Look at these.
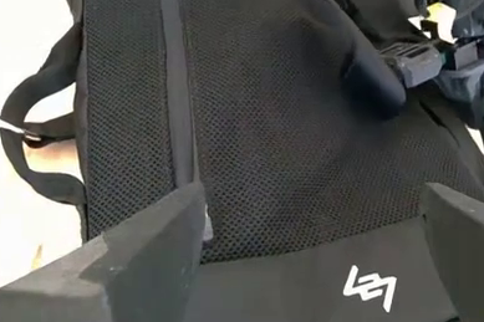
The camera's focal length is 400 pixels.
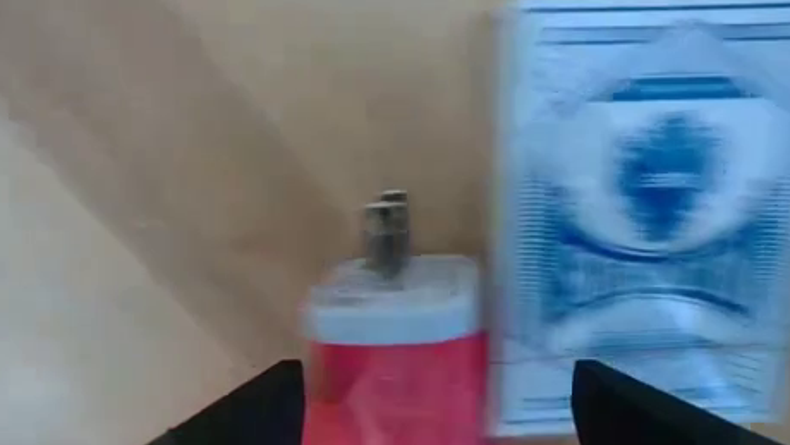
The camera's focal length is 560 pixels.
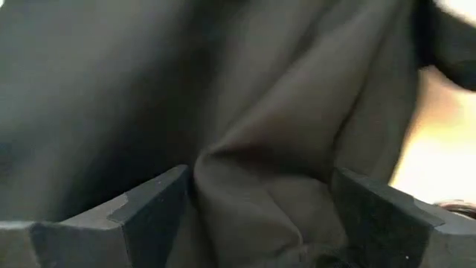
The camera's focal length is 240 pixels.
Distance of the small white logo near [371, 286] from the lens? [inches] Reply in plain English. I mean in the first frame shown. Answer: Measured from the camera, the small white logo near [371, 286] is 7.6 in away.
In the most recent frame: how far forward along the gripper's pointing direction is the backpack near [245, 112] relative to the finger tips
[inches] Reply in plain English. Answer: Ignoring sideways offset, the backpack near [245, 112] is ahead of the fingertips along the gripper's pointing direction by 0.5 in.
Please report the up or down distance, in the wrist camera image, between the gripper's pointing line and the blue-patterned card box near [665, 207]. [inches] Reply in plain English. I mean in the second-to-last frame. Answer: In tool coordinates, the vertical delta from the gripper's pointing axis to the blue-patterned card box near [665, 207] is 1.3 in up.
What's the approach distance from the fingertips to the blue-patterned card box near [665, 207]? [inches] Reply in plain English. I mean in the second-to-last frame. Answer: Counting only the direction the gripper points, the blue-patterned card box near [665, 207] is ahead of the jaw tips by 0.6 in.
